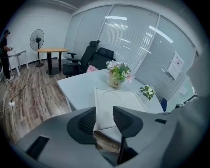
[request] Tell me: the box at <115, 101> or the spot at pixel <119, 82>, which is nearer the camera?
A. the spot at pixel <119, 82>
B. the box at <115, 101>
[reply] B. the box at <115, 101>
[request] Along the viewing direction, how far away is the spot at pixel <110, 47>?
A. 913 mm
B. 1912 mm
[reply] A. 913 mm
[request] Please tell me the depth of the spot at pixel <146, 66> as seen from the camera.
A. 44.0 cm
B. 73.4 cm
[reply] B. 73.4 cm
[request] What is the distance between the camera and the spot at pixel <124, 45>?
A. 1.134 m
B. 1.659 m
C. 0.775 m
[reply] C. 0.775 m
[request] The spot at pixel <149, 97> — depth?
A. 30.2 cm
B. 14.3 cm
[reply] A. 30.2 cm
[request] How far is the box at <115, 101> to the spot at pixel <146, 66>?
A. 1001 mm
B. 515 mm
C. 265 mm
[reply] A. 1001 mm
